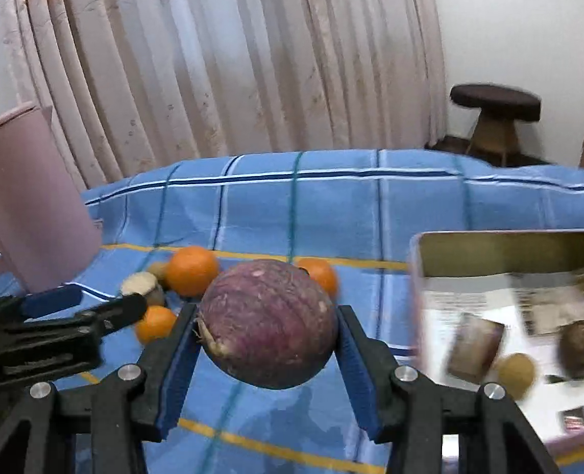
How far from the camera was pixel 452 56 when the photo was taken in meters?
1.873

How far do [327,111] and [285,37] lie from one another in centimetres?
36.8

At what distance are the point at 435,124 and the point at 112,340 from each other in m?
2.422

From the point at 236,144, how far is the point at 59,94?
27.83 inches

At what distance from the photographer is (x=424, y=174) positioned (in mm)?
251

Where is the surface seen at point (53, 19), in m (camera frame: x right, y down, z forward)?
(-0.672, -0.635, 0.537)

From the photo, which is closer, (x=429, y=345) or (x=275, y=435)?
(x=275, y=435)

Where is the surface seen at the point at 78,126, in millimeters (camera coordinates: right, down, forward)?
(-611, -322, 710)

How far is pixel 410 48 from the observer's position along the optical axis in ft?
5.256

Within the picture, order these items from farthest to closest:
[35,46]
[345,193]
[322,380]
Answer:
1. [35,46]
2. [345,193]
3. [322,380]

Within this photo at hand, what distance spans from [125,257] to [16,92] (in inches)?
29.16

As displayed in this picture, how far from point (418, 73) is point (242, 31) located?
133.4 cm

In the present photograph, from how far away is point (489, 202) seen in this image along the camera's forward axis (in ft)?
0.732

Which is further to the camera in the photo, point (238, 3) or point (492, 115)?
point (492, 115)

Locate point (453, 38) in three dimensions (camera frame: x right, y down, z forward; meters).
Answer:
(1.251, -1.469, 1.774)

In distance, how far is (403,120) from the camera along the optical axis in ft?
6.022

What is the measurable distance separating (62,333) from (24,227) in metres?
0.249

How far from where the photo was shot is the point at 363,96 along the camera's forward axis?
150.5 centimetres

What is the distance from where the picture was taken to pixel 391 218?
10.01 inches

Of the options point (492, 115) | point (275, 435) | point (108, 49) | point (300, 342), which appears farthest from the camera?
point (492, 115)

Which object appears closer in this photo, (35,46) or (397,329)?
(397,329)

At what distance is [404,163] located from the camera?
0.265 m

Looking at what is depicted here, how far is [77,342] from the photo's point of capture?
115 mm
